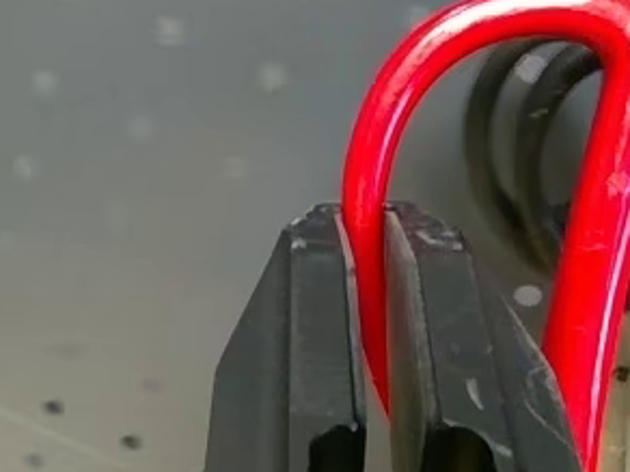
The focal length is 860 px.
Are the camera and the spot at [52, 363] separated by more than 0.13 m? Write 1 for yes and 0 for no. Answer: 1
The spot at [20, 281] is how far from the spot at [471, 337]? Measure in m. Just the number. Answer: 0.166
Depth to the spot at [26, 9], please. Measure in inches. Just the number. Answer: 7.2
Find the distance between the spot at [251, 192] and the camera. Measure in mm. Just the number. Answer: 195
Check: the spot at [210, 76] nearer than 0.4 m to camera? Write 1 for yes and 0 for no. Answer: 1
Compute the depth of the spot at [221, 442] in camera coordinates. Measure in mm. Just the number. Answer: 73
